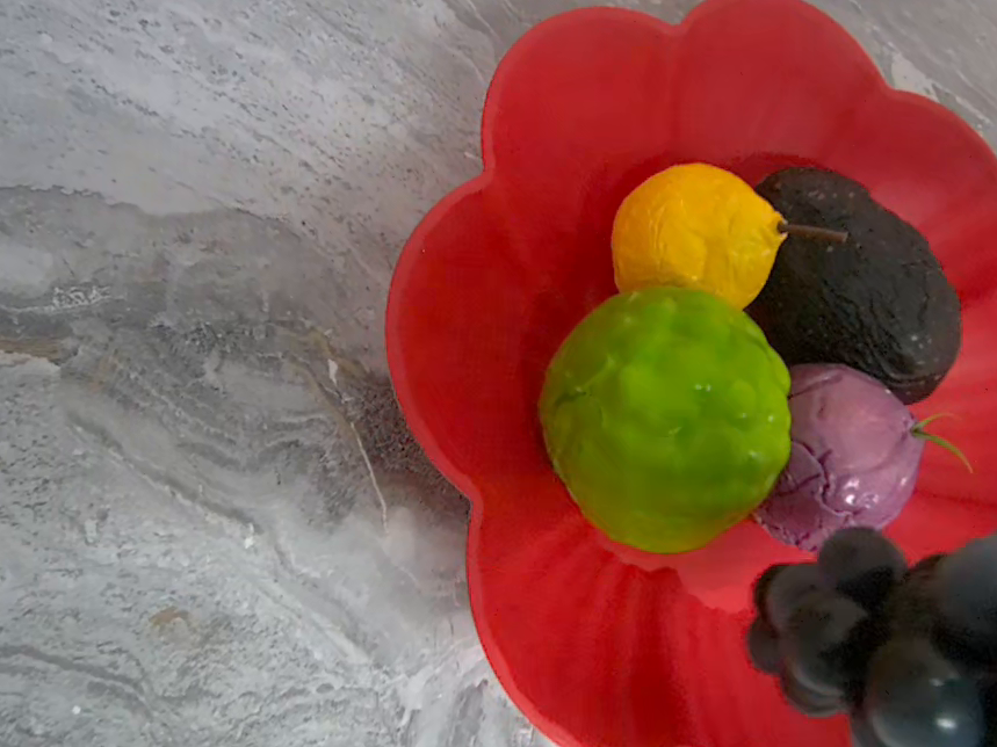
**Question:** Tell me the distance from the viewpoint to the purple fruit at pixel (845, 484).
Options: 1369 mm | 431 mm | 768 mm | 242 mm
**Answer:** 242 mm

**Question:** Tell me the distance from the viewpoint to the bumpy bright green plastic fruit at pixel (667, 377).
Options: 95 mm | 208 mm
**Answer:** 208 mm

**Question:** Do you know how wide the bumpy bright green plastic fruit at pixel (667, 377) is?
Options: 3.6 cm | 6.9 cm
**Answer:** 6.9 cm

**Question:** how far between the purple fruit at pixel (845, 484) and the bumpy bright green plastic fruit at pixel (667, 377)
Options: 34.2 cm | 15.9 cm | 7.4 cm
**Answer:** 7.4 cm

